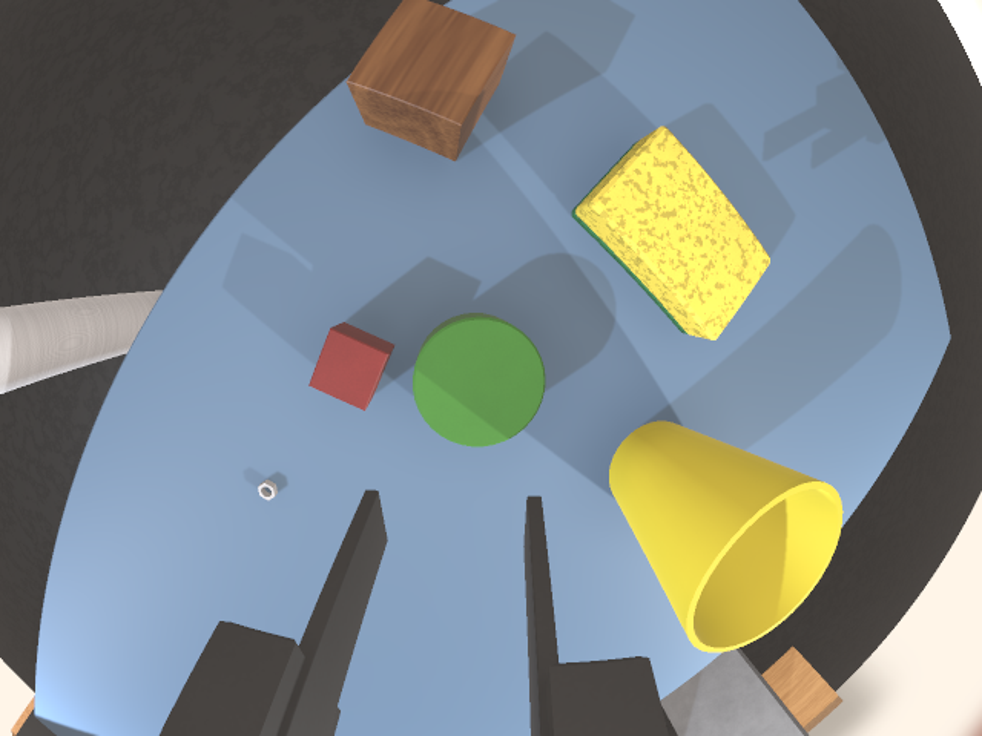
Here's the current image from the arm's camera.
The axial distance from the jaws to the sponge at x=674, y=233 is 11.7 centimetres.
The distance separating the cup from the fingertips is 10.0 centimetres.
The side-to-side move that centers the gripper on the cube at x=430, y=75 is 1.7 centimetres to the left.
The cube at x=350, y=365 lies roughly 10.5 centimetres from the fingertips.
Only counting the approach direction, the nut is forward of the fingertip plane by 9.2 centimetres.
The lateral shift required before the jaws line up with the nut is 12.1 centimetres to the left.
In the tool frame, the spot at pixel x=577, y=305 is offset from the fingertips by 4.8 centimetres to the right, 1.7 centimetres up and 13.7 centimetres forward.
